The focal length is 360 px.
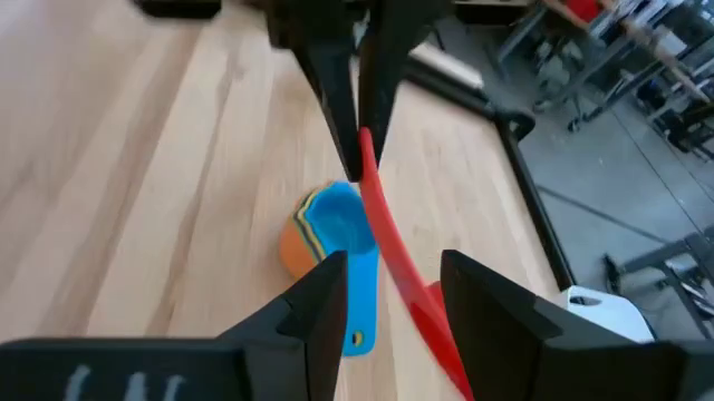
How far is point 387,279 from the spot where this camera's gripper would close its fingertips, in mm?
267

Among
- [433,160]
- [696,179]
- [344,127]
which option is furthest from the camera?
[696,179]

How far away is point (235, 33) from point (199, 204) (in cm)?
26.8

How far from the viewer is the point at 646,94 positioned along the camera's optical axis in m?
4.62

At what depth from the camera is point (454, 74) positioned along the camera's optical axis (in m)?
0.71

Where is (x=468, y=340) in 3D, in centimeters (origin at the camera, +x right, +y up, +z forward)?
(2.6, -3.3, 8.6)

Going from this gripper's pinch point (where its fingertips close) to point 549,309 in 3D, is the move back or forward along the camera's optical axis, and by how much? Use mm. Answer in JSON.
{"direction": "back", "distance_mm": 41}

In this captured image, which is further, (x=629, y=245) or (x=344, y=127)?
(x=629, y=245)

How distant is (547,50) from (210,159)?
435.7cm

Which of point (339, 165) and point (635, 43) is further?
point (635, 43)

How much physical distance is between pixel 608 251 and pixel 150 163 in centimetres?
300.3

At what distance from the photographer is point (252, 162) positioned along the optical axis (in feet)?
1.19

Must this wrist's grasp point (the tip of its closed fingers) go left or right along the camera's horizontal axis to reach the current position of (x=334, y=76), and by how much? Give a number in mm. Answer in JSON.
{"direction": "left", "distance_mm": 20}

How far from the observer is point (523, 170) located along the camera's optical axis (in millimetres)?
631

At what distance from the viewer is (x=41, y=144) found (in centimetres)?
27.1

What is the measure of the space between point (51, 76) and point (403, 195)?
1.195 ft

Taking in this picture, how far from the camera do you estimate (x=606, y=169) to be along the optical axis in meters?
3.43

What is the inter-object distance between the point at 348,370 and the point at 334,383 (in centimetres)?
23.4

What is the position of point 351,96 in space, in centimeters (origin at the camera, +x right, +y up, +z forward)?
(-0.3, 4.3, 14.6)

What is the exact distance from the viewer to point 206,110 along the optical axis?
1.210ft

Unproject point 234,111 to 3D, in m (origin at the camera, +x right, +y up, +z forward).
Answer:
(-0.133, 0.098, 0.387)

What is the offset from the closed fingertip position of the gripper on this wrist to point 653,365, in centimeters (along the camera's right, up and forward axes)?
(2.1, 0.1, -7.1)

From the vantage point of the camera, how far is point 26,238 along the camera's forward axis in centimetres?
23.5

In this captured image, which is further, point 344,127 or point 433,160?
point 433,160

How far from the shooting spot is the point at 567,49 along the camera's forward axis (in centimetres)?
356.6

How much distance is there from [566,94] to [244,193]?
3.80 meters

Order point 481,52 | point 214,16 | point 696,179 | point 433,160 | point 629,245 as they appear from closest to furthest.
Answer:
point 214,16
point 433,160
point 629,245
point 481,52
point 696,179
